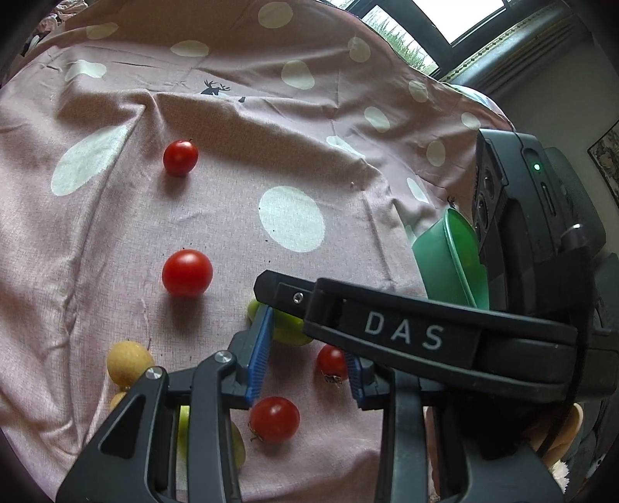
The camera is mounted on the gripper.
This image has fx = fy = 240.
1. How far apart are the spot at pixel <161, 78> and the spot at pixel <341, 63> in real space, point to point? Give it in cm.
~34.5 cm
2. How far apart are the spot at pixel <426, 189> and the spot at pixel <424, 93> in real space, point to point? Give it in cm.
~26.8 cm
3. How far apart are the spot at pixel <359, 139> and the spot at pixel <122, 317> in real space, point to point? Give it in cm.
~40.9 cm
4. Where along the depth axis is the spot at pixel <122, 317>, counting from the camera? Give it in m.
It's about 0.095 m away.
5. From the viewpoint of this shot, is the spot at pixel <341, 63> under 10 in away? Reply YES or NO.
NO
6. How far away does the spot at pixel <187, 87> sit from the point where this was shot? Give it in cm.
Roughly 19.9 cm.
